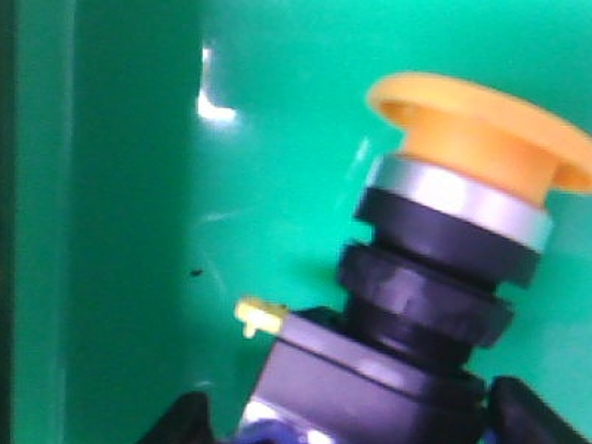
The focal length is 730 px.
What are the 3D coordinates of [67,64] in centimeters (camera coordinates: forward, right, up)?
(12.8, -3.9, 2.7)

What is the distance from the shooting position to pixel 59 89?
5.08 inches

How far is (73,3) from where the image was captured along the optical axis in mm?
126

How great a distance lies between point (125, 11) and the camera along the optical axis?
0.126 metres

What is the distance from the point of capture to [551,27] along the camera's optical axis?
0.412 feet

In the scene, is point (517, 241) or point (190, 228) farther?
point (190, 228)

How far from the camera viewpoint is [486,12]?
125mm

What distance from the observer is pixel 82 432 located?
142 mm

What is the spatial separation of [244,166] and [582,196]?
0.202 feet

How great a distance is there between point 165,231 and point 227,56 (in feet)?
0.108

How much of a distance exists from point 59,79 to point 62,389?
5.7 centimetres

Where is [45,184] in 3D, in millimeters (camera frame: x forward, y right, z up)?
(132, -44, 7)

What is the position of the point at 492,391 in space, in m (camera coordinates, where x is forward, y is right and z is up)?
(0.109, 0.030, -0.026)

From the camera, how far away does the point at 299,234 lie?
0.133 m

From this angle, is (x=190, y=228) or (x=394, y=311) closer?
(x=394, y=311)

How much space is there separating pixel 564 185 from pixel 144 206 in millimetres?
72

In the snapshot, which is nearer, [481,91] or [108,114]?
[481,91]

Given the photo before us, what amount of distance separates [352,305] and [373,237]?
0.033 ft

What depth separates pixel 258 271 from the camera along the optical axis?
135mm

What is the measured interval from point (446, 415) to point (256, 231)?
0.171 ft

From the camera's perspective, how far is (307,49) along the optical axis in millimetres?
127
